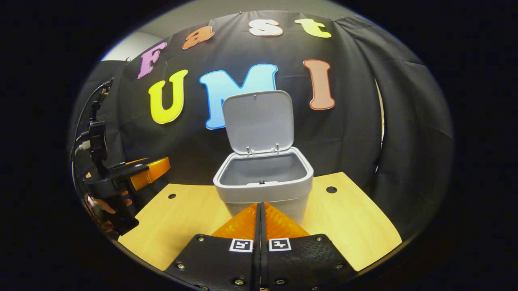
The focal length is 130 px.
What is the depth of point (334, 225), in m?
0.291
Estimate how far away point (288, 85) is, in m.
0.481
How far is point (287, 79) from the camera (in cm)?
47.1
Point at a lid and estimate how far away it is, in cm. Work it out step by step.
Pixel: (257, 112)
Edge pixels: (225, 126), (293, 118)
Apparent size = √((293 - 225)² + (126 - 118)²) = 68 px
Physical size ≈ 18.6 cm
Distance from the camera = focal length · physical size / apparent size = 130 · 18.6 / 68 = 35.6 cm
